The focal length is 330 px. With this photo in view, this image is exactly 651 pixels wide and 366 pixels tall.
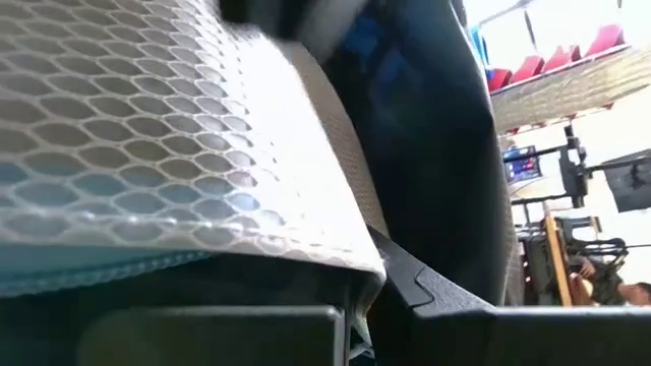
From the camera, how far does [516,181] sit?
3.669 metres

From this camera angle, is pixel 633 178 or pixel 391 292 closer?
pixel 391 292

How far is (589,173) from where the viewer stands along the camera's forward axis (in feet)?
9.827

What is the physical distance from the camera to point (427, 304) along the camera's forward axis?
0.193 feet

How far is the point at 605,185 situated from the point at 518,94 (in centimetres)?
124.6

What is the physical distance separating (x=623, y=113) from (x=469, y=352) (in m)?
4.487

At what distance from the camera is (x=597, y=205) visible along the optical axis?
9.813ft

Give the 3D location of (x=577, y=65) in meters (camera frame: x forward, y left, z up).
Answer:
(3.243, -2.495, 1.178)

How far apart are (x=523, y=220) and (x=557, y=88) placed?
4.672 feet

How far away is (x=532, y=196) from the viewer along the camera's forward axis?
3.410 meters

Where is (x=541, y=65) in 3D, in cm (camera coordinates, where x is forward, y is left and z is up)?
(347.6, -229.3, 126.2)

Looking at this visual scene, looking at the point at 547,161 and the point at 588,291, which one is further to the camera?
the point at 547,161

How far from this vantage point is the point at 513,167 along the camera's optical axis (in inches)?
146.01

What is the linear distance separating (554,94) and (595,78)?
1.149 feet

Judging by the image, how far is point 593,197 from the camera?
9.888 ft

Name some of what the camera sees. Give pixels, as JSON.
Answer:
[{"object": "honeycomb sheet", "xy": [153, 153]}]

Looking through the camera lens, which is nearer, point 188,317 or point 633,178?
point 188,317

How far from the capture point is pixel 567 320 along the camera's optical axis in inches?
1.35
